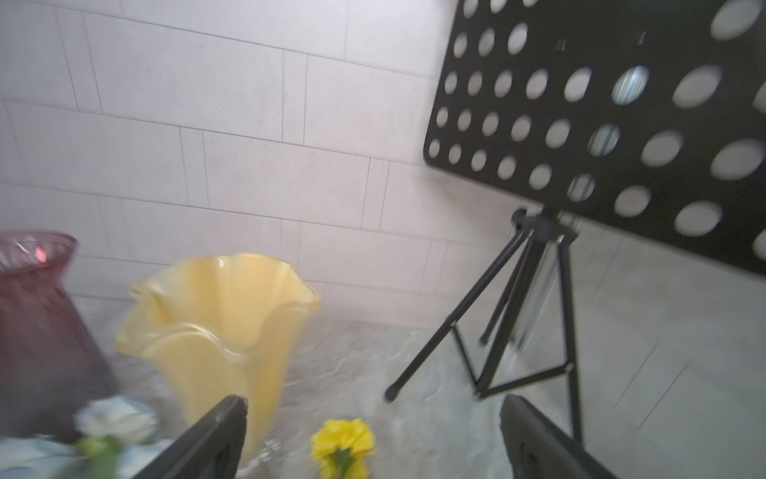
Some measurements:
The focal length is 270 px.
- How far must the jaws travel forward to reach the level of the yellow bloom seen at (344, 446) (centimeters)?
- Roughly 13.1 centimeters ahead of the tips.
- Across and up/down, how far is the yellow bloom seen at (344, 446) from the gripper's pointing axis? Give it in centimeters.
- Shift 3.9 centimeters to the left and 26.4 centimeters down.
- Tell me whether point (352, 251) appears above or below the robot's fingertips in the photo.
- Point (352, 251) appears above the robot's fingertips in the photo.
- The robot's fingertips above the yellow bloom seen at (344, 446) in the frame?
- Yes.
